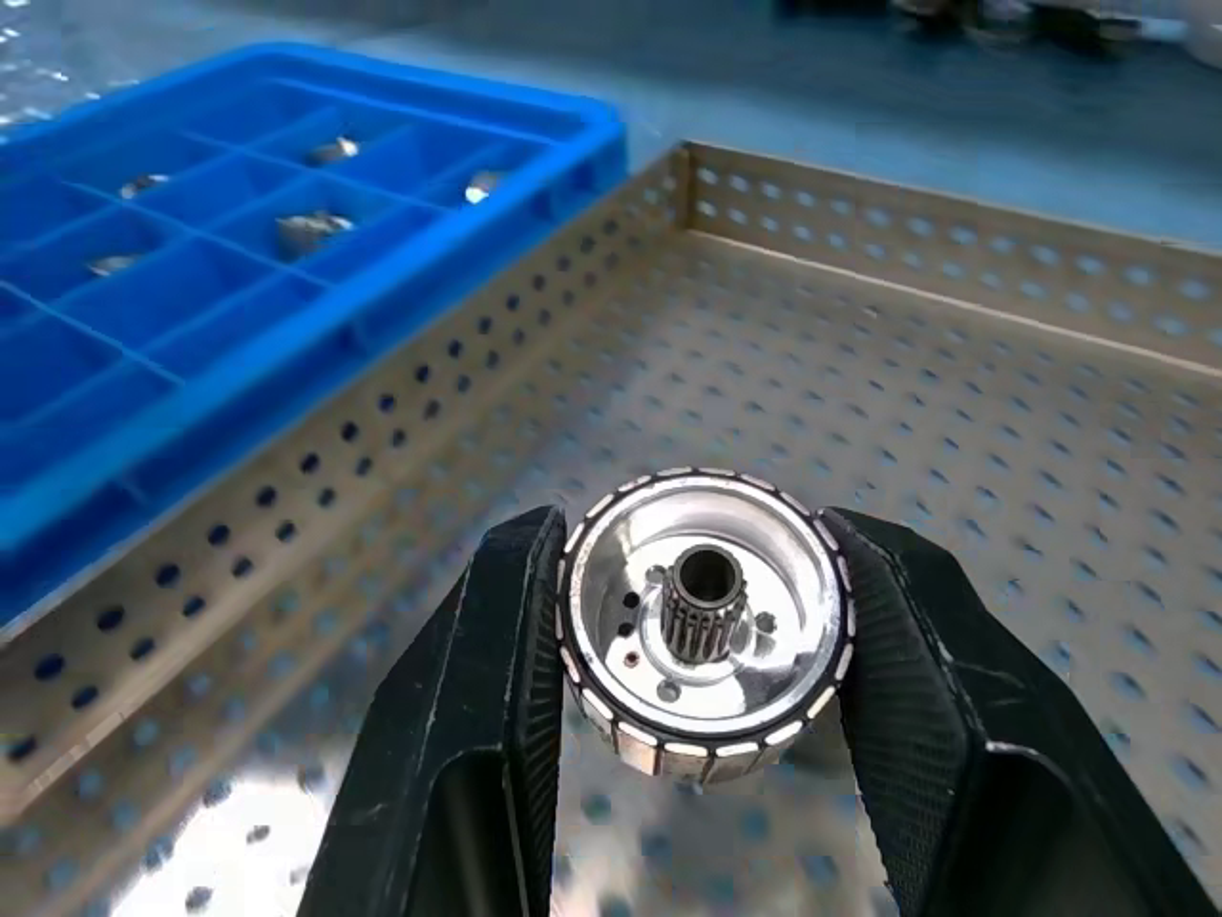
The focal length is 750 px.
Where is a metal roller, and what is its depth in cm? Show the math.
Pixel: (703, 629)
Edges: (693, 779), (718, 471)
Apparent span = √((718 − 693)² + (779 − 471)²) = 309 px
True span ≈ 3.6 cm
Distance = focal length × true span ÷ apparent span = 750 × 3.6 ÷ 309 = 8.7 cm
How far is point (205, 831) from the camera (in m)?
0.166
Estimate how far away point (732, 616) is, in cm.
8.1
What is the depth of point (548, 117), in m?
0.304
